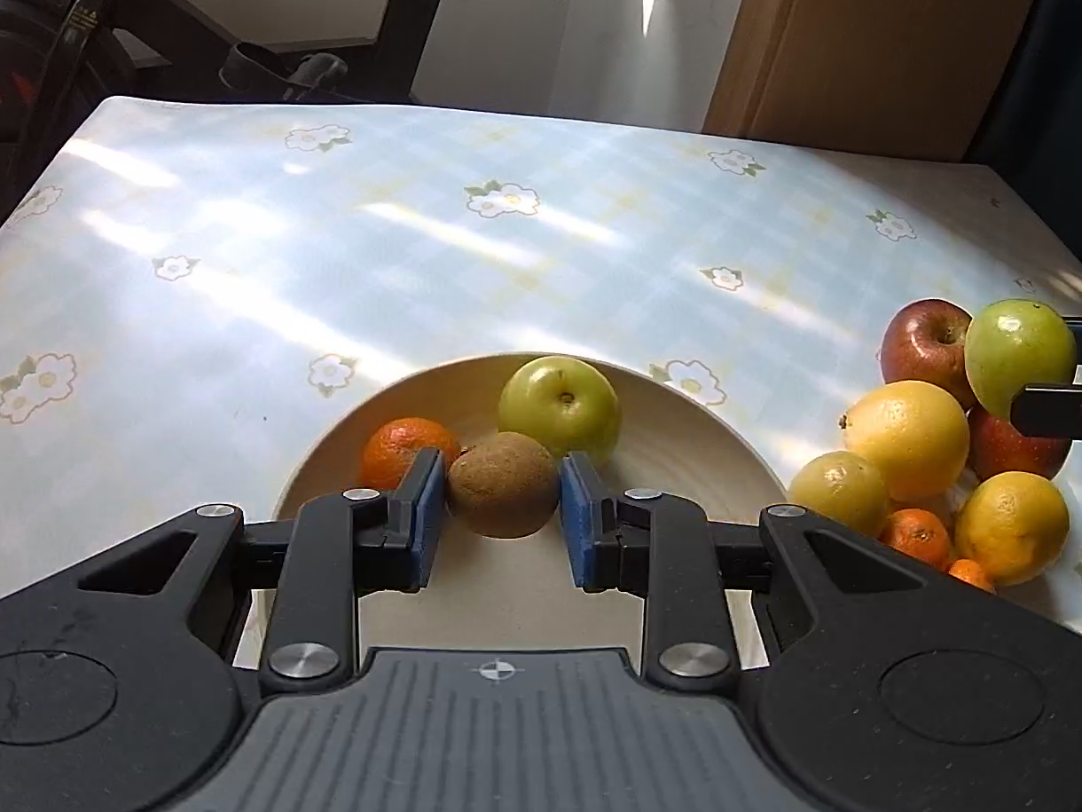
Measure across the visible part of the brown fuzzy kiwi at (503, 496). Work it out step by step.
Physical size ≈ 2.6 cm
Edge pixels: (503, 431), (503, 539)
Size in the image = 539 - 431 = 108 px
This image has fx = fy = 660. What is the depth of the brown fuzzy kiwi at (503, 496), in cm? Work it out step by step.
Depth = focal length · physical size / size in the image = 660 · 2.6 / 108 = 15.9 cm
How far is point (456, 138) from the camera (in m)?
0.446
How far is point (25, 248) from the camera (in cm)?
31.4
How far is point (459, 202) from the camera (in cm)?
39.2
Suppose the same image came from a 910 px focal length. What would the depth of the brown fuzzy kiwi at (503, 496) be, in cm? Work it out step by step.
Depth = focal length · physical size / size in the image = 910 · 2.6 / 108 = 21.9 cm
